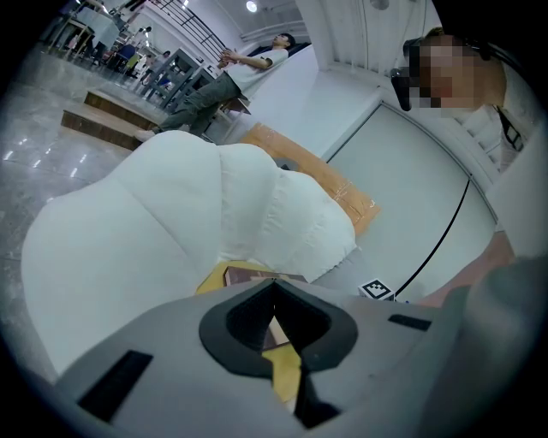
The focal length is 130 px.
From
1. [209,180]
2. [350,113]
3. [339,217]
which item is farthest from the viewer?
[350,113]

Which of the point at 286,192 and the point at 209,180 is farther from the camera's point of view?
the point at 286,192

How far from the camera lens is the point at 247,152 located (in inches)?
12.32

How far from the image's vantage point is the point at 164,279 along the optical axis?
108 millimetres

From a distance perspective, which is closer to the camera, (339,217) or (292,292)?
(292,292)

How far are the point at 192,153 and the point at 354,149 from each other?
1858 millimetres

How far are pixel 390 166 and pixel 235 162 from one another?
1808 mm

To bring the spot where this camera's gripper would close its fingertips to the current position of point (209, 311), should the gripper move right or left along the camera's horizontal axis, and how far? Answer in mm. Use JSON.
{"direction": "left", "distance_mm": 46}

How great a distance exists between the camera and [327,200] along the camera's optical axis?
49.6cm

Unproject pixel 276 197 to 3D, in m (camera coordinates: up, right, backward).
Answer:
(0.063, 0.010, -0.399)

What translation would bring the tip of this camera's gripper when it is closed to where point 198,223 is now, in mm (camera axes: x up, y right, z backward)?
(44, -120, -68)

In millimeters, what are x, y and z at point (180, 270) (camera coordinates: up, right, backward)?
(-67, -116, -134)

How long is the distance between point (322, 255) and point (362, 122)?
2.020 meters

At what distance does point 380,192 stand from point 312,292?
1.689 meters

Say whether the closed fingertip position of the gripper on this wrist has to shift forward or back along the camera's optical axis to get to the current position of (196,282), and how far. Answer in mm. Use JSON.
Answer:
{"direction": "forward", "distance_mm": 61}

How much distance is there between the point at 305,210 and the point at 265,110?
2.194 metres

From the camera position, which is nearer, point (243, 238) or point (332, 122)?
point (243, 238)

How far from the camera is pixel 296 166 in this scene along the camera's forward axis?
1285mm

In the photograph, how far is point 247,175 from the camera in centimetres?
30.7

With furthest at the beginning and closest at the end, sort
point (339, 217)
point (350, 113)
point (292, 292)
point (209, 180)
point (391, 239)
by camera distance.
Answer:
1. point (350, 113)
2. point (391, 239)
3. point (339, 217)
4. point (209, 180)
5. point (292, 292)

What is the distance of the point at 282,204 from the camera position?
0.403 metres

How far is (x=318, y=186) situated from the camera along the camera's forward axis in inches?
19.09

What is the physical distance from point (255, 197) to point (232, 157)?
4.49 inches

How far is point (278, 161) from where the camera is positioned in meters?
1.347

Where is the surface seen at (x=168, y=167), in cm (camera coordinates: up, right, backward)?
(6.9, -14.4, -14.3)

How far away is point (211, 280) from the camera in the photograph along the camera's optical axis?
0.752 feet

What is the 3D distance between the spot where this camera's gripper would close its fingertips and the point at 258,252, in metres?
0.299
